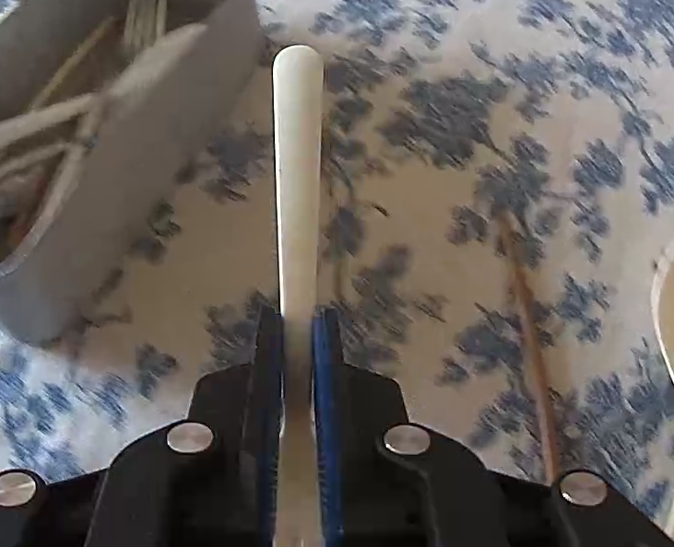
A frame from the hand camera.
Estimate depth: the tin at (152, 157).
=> 0.222 m
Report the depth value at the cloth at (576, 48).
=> 0.286 m
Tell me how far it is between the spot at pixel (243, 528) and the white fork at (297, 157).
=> 0.087 m
